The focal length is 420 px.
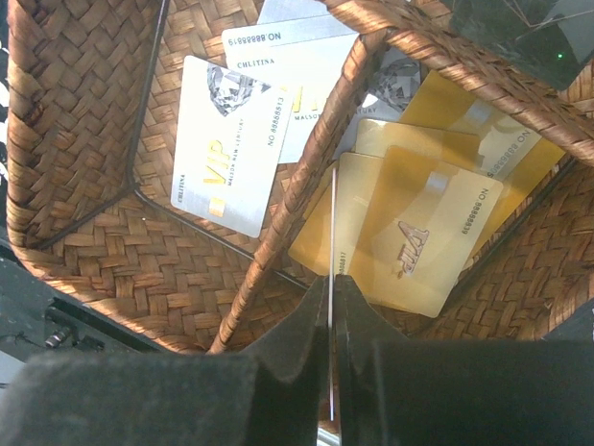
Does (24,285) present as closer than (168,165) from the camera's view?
No

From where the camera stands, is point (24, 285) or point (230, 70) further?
point (24, 285)

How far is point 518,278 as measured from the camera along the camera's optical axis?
0.159m

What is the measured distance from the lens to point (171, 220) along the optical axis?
0.799ft

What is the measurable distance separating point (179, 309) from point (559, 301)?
157mm

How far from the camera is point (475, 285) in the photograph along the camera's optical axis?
0.195m

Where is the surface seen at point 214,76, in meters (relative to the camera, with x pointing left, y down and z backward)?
(0.038, -0.068, -0.198)

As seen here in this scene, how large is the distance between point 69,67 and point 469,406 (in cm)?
16.7

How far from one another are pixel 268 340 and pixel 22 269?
1.051 feet

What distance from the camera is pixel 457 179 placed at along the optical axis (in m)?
0.181

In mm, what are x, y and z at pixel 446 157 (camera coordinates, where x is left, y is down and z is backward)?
(-66, -29, -178)

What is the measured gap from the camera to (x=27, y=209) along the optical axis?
17.2 centimetres

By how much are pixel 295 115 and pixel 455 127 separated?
0.072 metres

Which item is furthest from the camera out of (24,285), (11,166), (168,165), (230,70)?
(24,285)

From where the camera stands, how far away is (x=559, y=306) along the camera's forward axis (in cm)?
12.2

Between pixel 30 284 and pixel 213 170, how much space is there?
0.704ft

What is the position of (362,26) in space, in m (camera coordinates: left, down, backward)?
(-0.016, -0.047, -0.098)

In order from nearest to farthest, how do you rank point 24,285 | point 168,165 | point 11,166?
point 11,166 → point 168,165 → point 24,285

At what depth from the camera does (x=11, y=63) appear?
0.440ft

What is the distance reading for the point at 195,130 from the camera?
0.215 metres

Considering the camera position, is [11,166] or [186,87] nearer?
[11,166]

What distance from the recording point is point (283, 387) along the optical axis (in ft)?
0.135

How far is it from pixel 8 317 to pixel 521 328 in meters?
0.400
